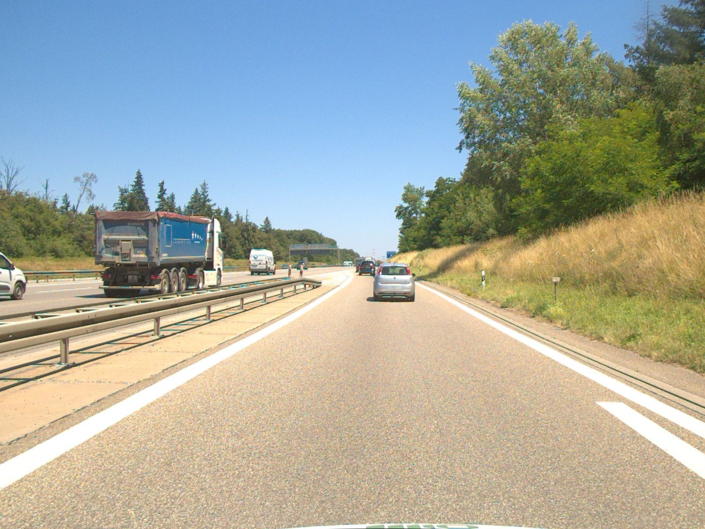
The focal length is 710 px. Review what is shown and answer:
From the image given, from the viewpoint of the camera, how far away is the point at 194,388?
333 inches

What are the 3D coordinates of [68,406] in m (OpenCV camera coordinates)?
(-2.93, 1.40, 7.52)

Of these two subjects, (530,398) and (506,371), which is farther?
(506,371)

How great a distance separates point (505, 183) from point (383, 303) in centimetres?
3854

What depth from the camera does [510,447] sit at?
587cm

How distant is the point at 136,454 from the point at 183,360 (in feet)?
17.5

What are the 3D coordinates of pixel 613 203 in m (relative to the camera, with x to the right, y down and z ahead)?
(13.47, -3.00, 36.12)

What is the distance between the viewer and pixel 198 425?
6.69m

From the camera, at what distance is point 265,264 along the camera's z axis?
7824cm

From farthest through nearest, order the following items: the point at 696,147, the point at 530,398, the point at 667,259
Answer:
the point at 696,147
the point at 667,259
the point at 530,398

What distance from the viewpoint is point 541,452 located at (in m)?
5.74

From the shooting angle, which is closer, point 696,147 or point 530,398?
point 530,398

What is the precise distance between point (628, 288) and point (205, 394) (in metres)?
12.8

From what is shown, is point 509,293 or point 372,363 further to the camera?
point 509,293

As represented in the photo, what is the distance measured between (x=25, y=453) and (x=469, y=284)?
33168mm

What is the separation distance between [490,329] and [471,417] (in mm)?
9479

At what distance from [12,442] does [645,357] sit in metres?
9.18

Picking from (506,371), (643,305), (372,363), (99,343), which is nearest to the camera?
(506,371)

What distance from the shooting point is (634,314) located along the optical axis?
14154 mm

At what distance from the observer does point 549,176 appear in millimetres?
37312

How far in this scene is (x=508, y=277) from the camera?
34.0m

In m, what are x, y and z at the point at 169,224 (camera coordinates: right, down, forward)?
(-7.57, -1.57, 29.90)

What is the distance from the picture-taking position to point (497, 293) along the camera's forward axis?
2798cm
